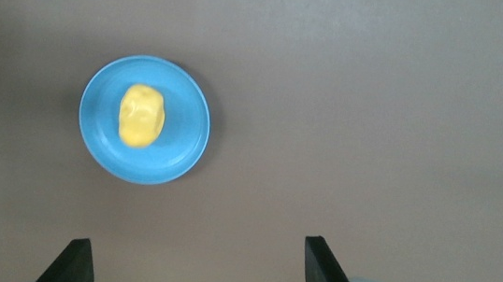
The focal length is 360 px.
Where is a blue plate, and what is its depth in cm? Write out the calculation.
Position in the image: (159, 162)
Edge pixels: (79, 119), (208, 119)
Apparent size = 208 − 79 = 129 px
True size ≈ 19.6 cm
Distance = focal length × true size / apparent size = 360 × 19.6 / 129 = 54.7 cm
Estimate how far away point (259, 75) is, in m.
0.538
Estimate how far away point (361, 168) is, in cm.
56.3
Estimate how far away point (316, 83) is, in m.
0.536
